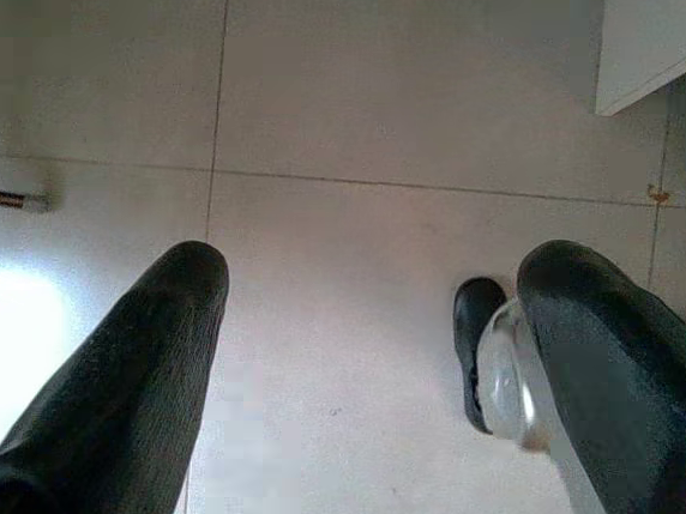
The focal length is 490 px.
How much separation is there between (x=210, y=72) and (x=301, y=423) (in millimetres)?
480

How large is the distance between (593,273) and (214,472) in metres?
0.691

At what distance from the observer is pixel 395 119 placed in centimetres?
62.0

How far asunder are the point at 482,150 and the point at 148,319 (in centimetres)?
60.2

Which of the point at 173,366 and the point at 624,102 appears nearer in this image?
the point at 173,366

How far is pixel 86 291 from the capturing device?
2.194 feet

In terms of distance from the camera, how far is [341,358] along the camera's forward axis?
638 millimetres

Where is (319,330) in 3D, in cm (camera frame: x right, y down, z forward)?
(-3.1, 9.5, 64.2)

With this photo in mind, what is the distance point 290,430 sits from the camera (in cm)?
65.1

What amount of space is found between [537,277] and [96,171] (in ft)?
2.274

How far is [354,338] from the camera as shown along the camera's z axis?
63.5cm

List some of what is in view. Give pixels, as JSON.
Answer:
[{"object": "tiled floor", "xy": [351, 103]}]

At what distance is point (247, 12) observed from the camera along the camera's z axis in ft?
2.074

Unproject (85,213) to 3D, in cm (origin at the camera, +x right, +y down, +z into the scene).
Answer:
(-35.2, -5.9, 66.6)

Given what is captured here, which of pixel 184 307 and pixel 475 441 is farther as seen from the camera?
pixel 475 441

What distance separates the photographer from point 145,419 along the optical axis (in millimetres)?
61

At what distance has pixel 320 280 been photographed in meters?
0.641
